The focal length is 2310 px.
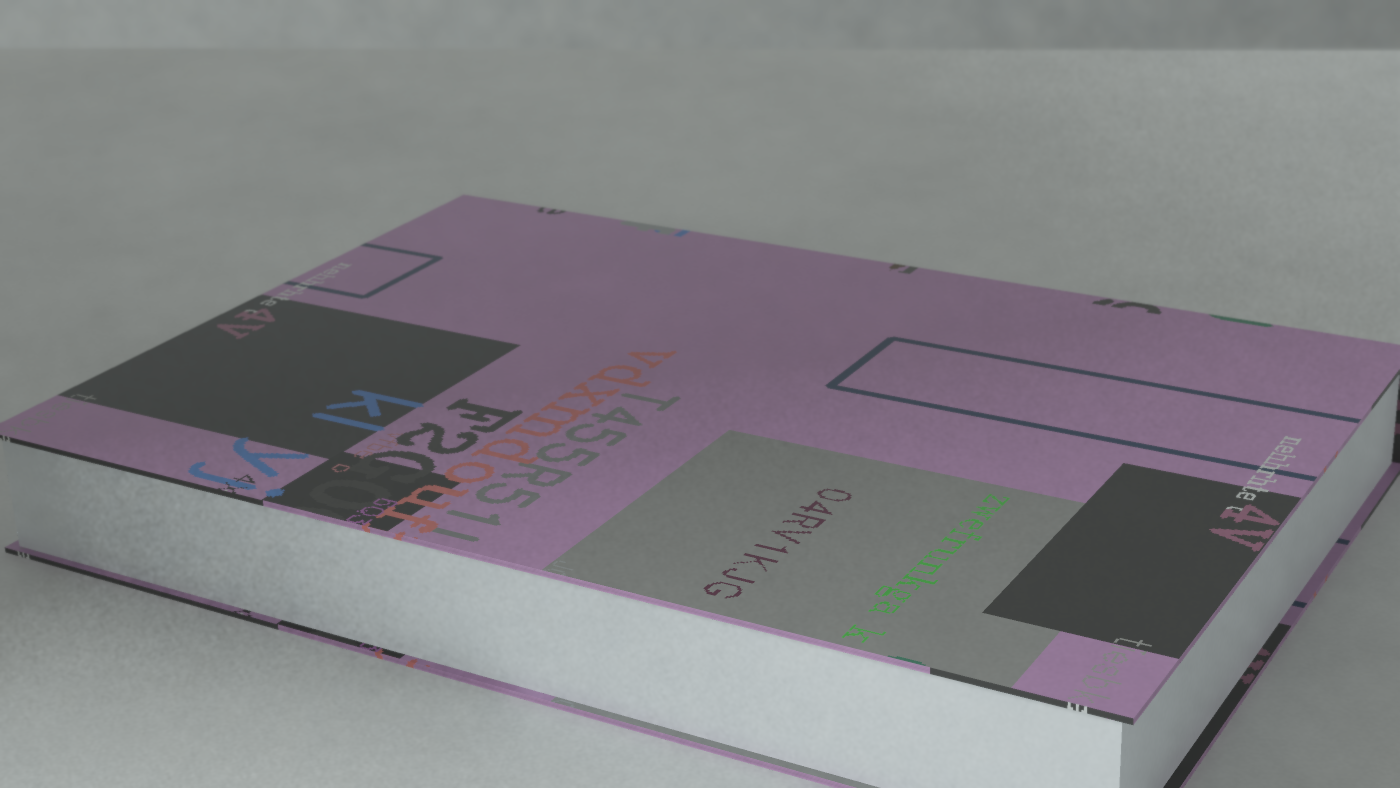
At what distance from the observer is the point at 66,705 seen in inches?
13.56

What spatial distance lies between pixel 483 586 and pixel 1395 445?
167 millimetres

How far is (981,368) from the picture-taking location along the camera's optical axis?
393 mm

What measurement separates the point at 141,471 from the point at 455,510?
0.055 meters

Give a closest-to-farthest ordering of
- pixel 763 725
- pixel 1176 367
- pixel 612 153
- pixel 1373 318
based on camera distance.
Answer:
1. pixel 763 725
2. pixel 1176 367
3. pixel 1373 318
4. pixel 612 153

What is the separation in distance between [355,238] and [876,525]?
0.230 m

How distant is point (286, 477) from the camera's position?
0.362 metres

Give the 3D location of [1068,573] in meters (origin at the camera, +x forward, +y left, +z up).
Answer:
(0.324, -0.052, -0.025)

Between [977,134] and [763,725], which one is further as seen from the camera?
[977,134]

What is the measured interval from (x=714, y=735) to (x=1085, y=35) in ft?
11.002

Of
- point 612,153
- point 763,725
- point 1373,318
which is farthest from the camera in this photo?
point 612,153

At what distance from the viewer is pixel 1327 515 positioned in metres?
0.368

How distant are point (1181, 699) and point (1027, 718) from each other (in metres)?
0.027

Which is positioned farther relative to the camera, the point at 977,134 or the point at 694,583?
the point at 977,134

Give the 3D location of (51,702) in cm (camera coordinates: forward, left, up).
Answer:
(34.5, 9.7, -4.6)

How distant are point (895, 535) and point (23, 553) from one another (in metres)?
0.152

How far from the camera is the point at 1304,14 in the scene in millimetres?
3586

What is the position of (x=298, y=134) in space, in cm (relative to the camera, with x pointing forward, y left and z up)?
(61.5, 10.7, 6.9)

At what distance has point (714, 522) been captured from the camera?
34.2 cm

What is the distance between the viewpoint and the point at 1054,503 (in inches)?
13.55

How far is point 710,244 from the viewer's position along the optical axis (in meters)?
0.456

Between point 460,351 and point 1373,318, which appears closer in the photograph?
point 460,351

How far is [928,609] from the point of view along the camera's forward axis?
0.315 m
